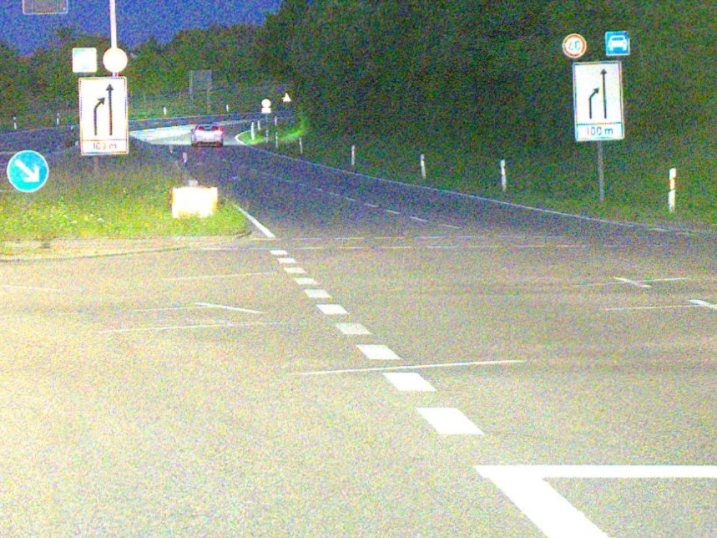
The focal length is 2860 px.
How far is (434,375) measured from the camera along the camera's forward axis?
65.4 ft

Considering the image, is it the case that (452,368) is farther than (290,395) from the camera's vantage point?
Yes

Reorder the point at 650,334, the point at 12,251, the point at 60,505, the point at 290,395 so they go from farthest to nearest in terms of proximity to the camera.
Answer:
1. the point at 12,251
2. the point at 650,334
3. the point at 290,395
4. the point at 60,505

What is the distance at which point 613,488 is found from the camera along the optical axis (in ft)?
43.6

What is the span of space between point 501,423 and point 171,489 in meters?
3.87

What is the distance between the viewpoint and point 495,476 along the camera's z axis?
45.1 ft

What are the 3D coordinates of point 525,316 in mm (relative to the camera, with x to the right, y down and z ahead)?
(1585, 445, 27326)

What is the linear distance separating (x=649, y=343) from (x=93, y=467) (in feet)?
33.8

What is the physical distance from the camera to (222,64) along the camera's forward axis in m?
74.3

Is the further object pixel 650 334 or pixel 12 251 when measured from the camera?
pixel 12 251

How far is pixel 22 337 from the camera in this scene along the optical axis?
80.0 feet

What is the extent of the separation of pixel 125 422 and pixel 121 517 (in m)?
4.54

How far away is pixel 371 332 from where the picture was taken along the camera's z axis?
24.7 metres

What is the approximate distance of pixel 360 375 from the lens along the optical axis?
788 inches

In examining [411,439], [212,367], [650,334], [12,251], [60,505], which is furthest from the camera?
[12,251]

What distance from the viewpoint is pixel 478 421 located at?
16.6 metres

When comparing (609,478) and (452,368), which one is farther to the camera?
(452,368)

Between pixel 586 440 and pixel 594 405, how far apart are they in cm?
230

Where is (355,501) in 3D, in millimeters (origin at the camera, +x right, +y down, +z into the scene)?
(-11, 1024, 12734)

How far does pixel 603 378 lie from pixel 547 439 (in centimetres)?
452

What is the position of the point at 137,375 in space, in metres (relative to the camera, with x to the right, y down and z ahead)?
(-1.54, 0.74, 19.90)

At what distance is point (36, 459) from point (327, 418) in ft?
8.69

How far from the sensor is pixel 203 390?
18.8 m
